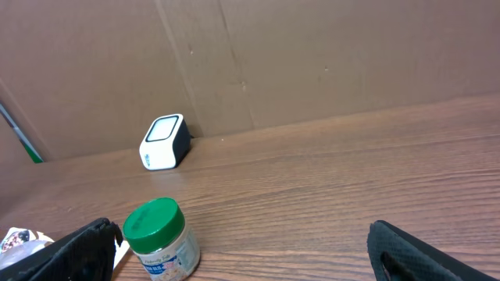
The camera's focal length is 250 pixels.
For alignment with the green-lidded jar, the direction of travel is left.
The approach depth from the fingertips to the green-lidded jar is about 12.8 centimeters.
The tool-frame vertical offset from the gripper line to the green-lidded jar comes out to 13.1 centimeters down.
